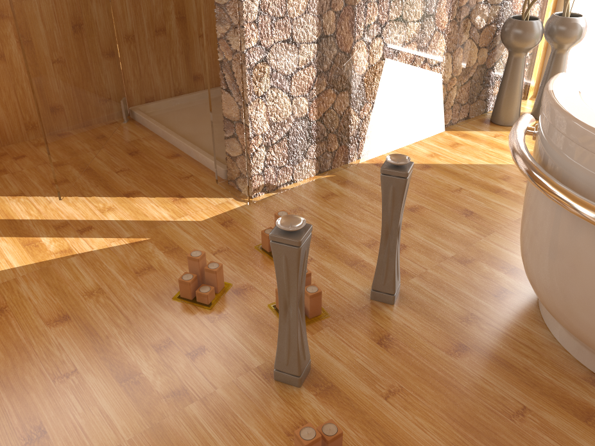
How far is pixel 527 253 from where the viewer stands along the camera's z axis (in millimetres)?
1531

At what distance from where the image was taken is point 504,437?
1356 mm

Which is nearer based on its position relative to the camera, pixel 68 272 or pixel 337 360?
pixel 337 360

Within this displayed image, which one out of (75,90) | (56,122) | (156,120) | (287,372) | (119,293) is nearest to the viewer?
(287,372)

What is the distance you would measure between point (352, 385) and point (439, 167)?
55.1 inches

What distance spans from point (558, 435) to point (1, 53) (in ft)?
8.88

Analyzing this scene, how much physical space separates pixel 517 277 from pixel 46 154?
217 cm

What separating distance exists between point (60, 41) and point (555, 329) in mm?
2080

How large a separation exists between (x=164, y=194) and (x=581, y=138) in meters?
1.66

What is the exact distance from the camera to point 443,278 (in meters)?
1.89

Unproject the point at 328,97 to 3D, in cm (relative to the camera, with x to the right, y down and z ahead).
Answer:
(13, -52, 235)

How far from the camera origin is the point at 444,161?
266 centimetres

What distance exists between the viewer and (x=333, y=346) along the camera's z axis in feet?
5.31

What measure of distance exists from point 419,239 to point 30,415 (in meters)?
1.36

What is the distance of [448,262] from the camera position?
77.5 inches

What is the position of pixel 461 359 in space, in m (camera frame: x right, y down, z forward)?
(0.45, 0.38, 1.58)

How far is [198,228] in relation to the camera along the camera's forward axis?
85.1 inches

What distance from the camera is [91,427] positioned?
1.39 meters

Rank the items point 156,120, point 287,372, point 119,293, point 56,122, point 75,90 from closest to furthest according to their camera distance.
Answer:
point 287,372, point 119,293, point 56,122, point 75,90, point 156,120

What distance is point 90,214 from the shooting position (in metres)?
2.25

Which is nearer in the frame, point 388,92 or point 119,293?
point 119,293

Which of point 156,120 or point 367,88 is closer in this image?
point 367,88

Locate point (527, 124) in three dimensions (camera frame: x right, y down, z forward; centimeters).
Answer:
(62, -27, 154)
